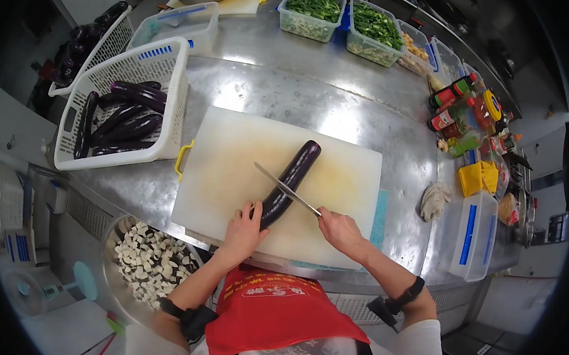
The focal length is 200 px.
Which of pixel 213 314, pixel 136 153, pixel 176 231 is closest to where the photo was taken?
pixel 213 314

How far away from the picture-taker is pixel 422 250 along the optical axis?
542 mm

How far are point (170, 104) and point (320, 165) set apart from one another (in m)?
0.400

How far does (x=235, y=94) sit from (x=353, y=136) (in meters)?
0.389

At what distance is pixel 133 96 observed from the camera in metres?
0.475

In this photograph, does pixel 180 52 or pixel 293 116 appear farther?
pixel 293 116

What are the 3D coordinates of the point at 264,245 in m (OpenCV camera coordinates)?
(-0.052, 0.178, 0.492)

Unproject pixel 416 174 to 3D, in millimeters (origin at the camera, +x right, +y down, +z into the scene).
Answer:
(473, -4, 588)

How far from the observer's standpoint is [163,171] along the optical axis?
494mm

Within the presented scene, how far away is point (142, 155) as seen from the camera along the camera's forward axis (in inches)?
13.39

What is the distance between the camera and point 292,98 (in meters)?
0.573

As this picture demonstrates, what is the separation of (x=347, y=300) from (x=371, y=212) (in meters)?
1.255

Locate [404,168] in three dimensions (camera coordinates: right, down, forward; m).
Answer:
(0.408, -0.028, 0.583)

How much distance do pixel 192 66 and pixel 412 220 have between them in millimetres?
940

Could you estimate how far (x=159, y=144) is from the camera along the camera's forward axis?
341 mm

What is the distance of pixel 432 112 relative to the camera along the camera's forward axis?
659 mm

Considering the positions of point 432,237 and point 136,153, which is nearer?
point 136,153

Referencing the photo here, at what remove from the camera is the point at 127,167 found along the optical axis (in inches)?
19.58

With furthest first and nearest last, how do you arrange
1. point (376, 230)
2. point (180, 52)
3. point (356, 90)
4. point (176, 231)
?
point (356, 90) → point (376, 230) → point (176, 231) → point (180, 52)

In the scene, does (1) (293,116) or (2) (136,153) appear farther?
(1) (293,116)

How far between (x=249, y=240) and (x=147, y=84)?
1.964 ft

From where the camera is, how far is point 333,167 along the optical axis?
0.517m

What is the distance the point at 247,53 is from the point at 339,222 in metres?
0.625
